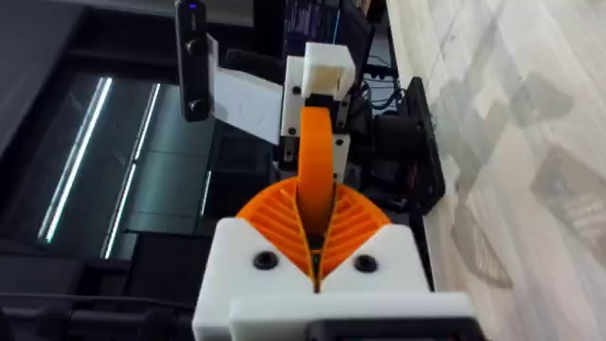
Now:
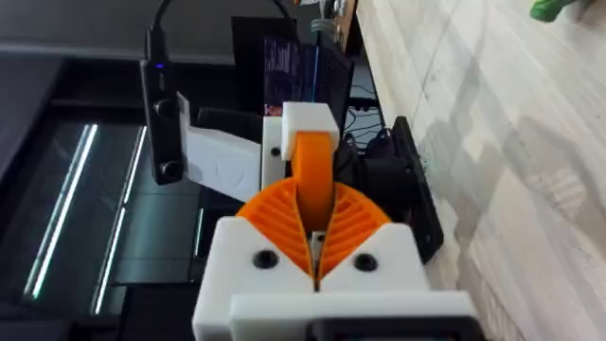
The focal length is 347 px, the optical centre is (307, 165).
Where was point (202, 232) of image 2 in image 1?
[209, 193]
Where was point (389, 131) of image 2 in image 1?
[404, 91]
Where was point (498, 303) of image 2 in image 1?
[488, 245]
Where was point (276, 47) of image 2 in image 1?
[298, 8]
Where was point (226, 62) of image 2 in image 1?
[244, 22]
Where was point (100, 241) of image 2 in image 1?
[112, 192]
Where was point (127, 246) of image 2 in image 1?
[137, 199]
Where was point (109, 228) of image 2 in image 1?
[120, 182]
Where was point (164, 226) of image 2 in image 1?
[173, 183]
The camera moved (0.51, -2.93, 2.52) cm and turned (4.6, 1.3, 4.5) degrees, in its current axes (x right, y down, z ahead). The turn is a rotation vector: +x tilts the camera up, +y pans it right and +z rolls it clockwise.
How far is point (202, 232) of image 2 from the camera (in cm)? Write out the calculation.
Match in image 1: (209, 193)
Lens distortion: small
Corrected for the turn = (209, 193) rotated by (-4.6, -1.3, -4.5) degrees = (203, 230)
Parallax in y = 230 - 232 = -2 px, too small to triangulate
Depth ≈ 289.1 cm
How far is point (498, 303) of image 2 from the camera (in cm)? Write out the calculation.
Match in image 1: (488, 245)
Lens distortion: small
Corrected for the turn = (488, 245) rotated by (-4.6, -1.3, -4.5) degrees = (488, 259)
Parallax in y = 259 - 303 = -44 px
Pixels from centre = 259 - 165 = 94 px
Depth = (focal length · move down - pixels from centre · move ahead) / parallax = (347 · (-2.93) - 94 · 2.52) / (-44) = (-1016.71 - 236.88) / (-44) = -1253.59 / (-44) = 28.5 cm
